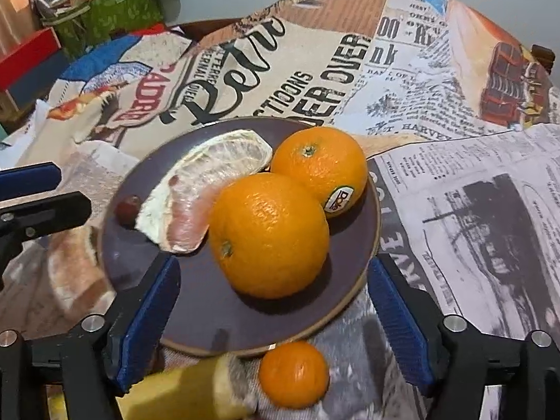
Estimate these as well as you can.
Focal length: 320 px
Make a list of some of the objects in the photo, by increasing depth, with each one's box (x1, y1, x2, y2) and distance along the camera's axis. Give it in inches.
1. orange fruit: [258, 341, 329, 409]; 4.9 in
2. orange fruit: [208, 173, 329, 299]; 5.7 in
3. dark round plate: [100, 117, 380, 356]; 6.8 in
4. orange fruit: [270, 126, 368, 218]; 7.3 in
5. dark red grape: [114, 195, 142, 228]; 8.4 in
6. peeled pomelo segment: [135, 130, 273, 253]; 8.4 in

